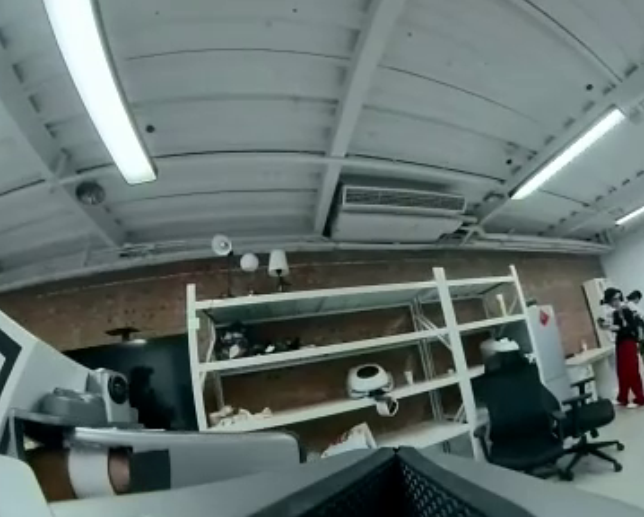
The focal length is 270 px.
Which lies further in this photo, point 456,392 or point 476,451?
point 456,392

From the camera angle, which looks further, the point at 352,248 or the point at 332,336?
the point at 352,248

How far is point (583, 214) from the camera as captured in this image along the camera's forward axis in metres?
2.858

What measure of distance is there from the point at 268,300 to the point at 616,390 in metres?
4.324

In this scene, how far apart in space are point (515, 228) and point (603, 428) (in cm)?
303.4

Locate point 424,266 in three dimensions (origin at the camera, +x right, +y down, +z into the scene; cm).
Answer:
(116.0, 6.7, 298.1)

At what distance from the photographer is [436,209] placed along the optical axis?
2.432m

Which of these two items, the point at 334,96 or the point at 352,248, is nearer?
the point at 334,96

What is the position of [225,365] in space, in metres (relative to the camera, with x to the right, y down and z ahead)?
(-0.659, 0.665, 1.716)

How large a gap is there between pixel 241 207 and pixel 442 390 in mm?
2692

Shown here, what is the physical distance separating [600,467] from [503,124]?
2876mm

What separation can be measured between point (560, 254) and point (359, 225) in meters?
3.759

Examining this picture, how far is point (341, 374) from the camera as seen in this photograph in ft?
7.722

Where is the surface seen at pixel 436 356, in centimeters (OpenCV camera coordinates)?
(114.6, 98.5, 245.7)

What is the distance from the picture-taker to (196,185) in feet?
7.817

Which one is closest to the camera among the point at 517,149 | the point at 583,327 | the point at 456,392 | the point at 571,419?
the point at 571,419

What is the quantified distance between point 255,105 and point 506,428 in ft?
9.402

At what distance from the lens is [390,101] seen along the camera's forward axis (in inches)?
69.48

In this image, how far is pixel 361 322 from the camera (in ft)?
8.535

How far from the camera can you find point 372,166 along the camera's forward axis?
6.807ft

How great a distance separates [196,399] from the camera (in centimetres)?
159.9

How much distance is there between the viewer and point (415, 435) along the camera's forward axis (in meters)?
1.836

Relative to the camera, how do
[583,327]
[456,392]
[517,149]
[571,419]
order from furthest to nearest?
[583,327], [456,392], [517,149], [571,419]
